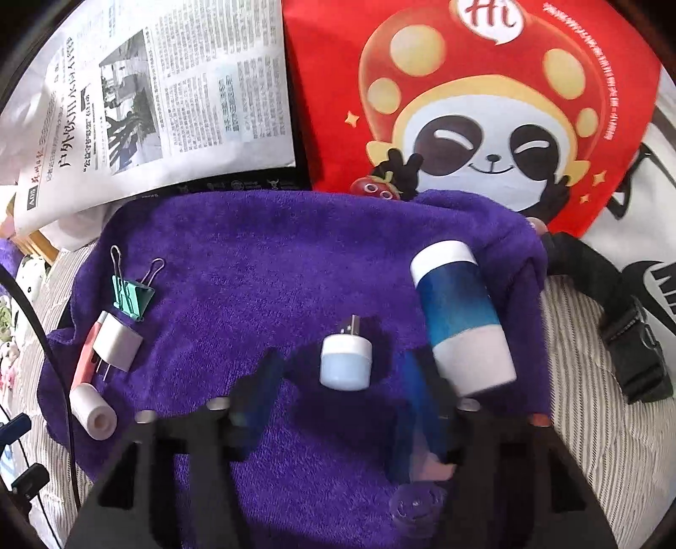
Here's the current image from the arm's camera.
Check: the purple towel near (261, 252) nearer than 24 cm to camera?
Yes
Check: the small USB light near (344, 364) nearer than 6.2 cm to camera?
No
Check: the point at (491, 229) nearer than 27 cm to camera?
Yes
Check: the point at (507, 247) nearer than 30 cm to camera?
Yes
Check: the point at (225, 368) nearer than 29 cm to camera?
Yes
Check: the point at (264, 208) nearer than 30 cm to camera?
Yes
